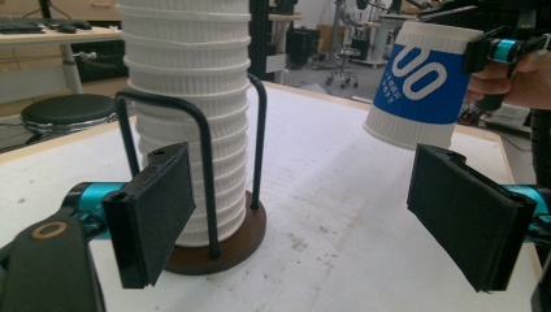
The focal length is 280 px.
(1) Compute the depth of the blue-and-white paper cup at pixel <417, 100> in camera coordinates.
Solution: 0.22 m
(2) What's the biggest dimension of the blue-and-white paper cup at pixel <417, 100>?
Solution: 0.09 m
